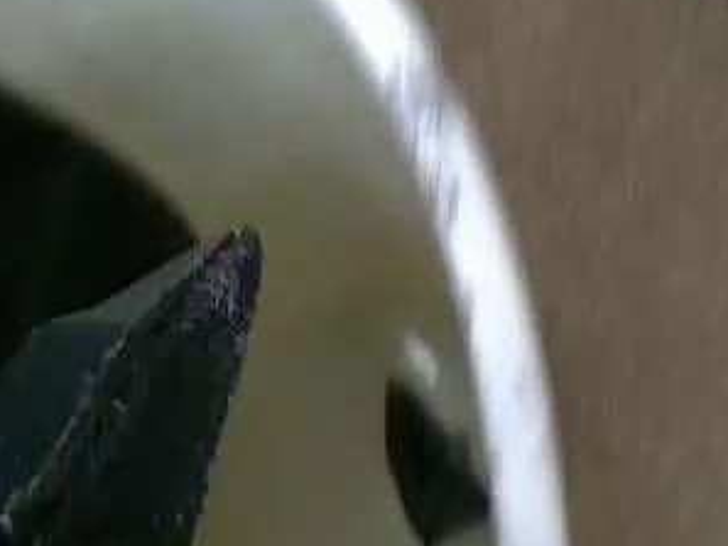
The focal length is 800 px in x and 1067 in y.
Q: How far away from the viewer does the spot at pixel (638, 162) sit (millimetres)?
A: 389 millimetres
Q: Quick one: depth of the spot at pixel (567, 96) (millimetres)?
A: 406 millimetres
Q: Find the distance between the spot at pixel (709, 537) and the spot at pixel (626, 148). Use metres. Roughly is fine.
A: 0.15 metres
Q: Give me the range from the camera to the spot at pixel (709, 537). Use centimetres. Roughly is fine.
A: 35 centimetres
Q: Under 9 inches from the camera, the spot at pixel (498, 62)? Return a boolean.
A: False
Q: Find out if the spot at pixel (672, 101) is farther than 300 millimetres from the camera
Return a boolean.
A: True
